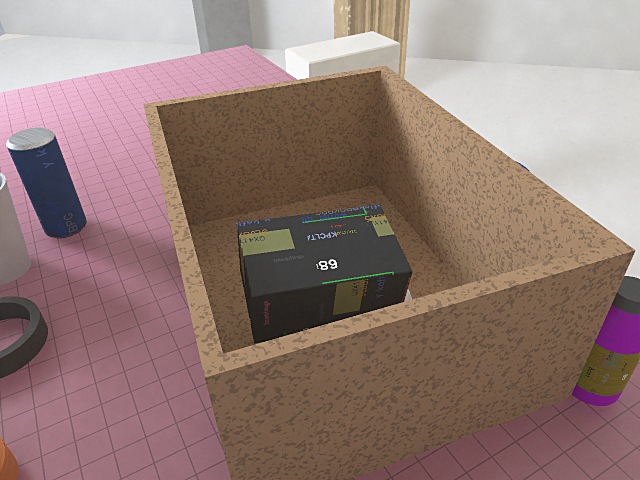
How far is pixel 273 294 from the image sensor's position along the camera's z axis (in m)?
0.386

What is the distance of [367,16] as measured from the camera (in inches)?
100.31

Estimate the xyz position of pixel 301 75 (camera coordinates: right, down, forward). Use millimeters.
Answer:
(-54, -482, 1525)

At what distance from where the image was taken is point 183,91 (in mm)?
1055

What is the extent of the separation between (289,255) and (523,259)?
8.30 inches

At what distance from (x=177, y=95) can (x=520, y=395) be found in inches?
34.07

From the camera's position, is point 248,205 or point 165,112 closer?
point 165,112

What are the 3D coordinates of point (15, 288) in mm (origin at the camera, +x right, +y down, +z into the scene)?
(-351, 56, 599)

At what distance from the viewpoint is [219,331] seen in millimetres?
535

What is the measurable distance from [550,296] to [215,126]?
0.420 metres

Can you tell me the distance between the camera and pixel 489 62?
3340 mm

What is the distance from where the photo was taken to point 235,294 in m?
0.577

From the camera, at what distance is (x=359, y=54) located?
1529 mm

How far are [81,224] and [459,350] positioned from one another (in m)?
0.527

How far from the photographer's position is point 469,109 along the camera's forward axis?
2786 millimetres

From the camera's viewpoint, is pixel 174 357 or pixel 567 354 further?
pixel 174 357

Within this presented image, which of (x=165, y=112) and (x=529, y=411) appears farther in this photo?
(x=165, y=112)
